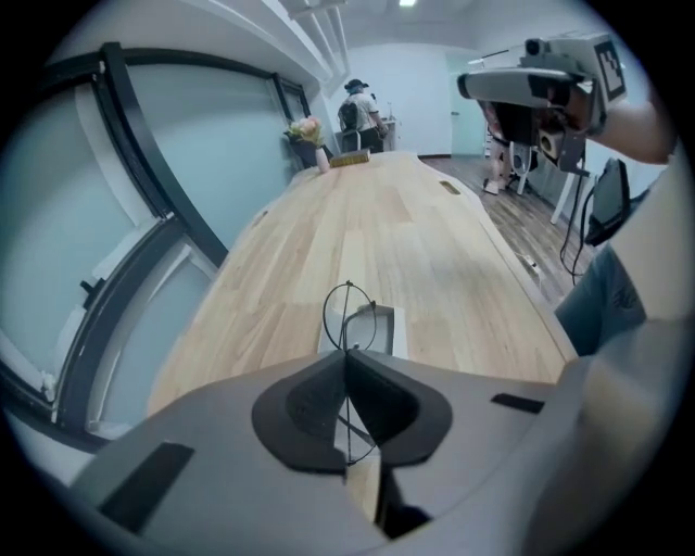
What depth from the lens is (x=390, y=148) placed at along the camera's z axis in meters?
2.790

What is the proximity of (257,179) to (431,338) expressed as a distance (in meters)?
1.381

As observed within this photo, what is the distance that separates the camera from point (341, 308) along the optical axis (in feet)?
0.760

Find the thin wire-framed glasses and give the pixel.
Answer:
(345, 314)

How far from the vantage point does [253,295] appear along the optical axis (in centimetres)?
29.4

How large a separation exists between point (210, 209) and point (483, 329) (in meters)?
1.082

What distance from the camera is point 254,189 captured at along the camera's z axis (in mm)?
999

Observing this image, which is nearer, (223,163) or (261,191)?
(223,163)

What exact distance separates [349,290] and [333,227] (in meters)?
0.195

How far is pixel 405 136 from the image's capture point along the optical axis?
8.839 feet

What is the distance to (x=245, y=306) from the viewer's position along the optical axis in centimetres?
27.9

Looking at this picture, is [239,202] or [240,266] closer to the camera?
[240,266]

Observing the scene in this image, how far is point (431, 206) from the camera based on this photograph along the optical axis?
0.355 m

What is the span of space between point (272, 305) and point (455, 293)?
0.289 meters

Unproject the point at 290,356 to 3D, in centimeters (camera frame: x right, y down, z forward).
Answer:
(-7.6, 11.1, 19.9)

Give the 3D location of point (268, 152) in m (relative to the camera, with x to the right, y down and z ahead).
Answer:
(-0.671, -1.046, 1.132)

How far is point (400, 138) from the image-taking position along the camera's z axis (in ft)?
8.950

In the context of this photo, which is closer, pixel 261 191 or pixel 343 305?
pixel 343 305

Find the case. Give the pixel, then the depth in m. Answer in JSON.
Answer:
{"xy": [383, 330], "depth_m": 0.193}
